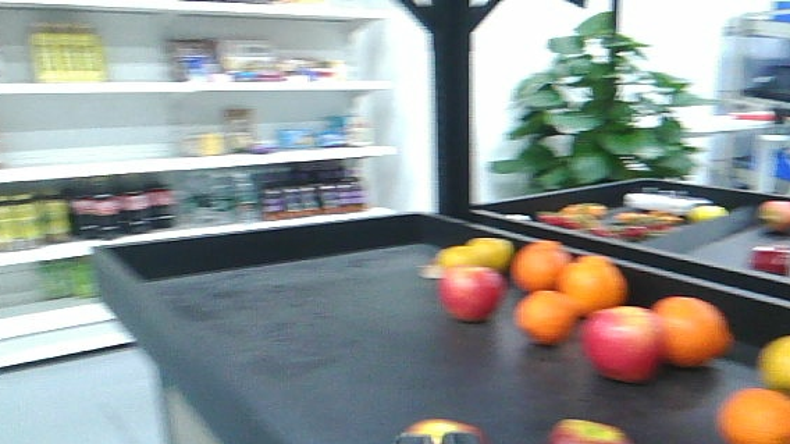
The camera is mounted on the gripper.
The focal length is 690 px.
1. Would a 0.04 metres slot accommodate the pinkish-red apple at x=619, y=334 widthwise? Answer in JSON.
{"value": false}
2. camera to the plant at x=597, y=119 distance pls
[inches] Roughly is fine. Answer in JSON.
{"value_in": 111}
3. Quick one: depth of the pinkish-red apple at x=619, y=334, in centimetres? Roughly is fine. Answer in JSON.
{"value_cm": 83}
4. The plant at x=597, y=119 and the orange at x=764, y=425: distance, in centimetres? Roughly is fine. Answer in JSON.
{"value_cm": 238}
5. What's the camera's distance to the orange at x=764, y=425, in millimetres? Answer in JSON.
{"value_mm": 648}
